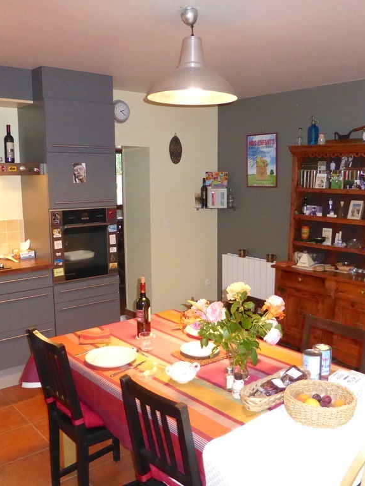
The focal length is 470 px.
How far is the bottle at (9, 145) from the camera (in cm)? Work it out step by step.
Edges: (8, 124), (9, 163)
True size ≈ 30.4 cm
Size in pixels = sqrt((9 - 8)^2 + (163 - 124)^2) = 39 px
Depth = focal length * true size / size in pixels = 470 * 30.4 / 39 = 366.4 cm
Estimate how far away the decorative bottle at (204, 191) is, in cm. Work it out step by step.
Edges: (203, 177), (203, 208)
True size ≈ 35.0 cm
Size in pixels = 208 - 177 = 31 px
Depth = focal length * true size / size in pixels = 470 * 35.0 / 31 = 530.6 cm
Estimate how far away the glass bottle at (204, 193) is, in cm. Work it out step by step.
Edges: (203, 177), (203, 208)
True size ≈ 35.0 cm
Size in pixels = 208 - 177 = 31 px
Depth = focal length * true size / size in pixels = 470 * 35.0 / 31 = 530.6 cm
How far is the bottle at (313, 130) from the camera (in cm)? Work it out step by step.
Edges: (312, 114), (311, 145)
True size ≈ 26.9 cm
Size in pixels = sqrt((312 - 311)^2 + (145 - 114)^2) = 31 px
Depth = focal length * true size / size in pixels = 470 * 26.9 / 31 = 407.8 cm
